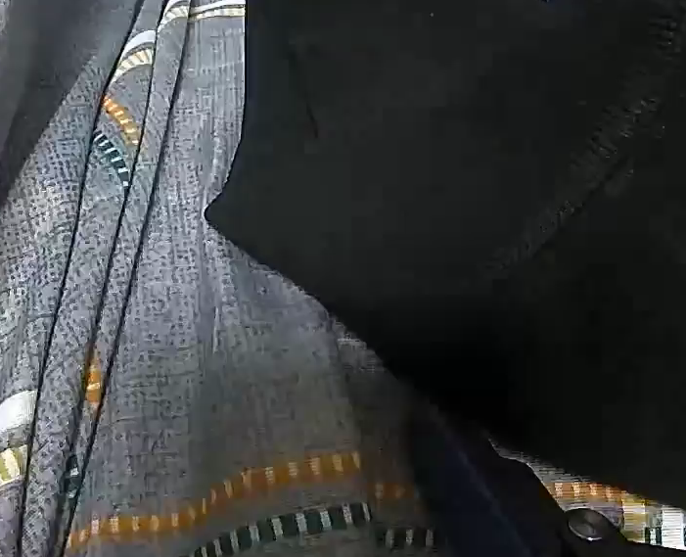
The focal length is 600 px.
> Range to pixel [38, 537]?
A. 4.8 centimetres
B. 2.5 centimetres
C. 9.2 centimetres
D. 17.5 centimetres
C
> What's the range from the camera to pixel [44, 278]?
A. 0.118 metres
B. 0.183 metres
A
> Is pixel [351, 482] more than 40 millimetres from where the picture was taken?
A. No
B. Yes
B
